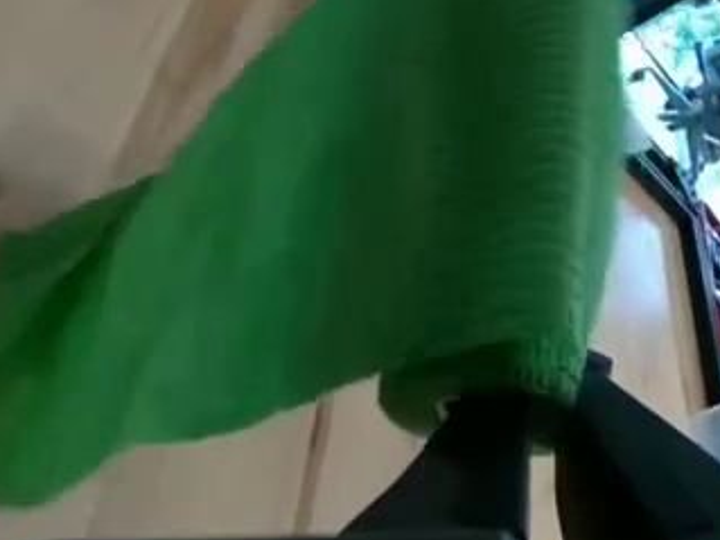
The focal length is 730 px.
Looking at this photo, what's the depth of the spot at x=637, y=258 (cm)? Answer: 73.4 centimetres
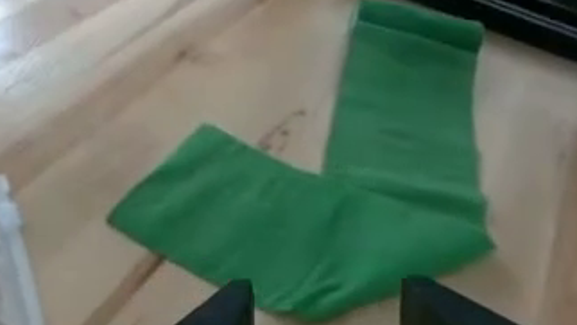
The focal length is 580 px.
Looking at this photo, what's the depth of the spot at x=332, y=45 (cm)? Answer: 47.2 centimetres
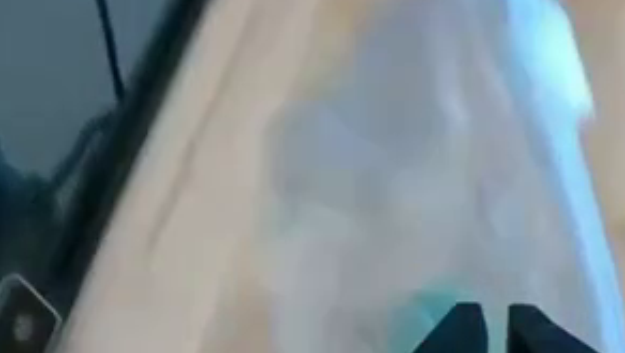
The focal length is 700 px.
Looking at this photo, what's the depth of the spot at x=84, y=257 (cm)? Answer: 30.3 centimetres
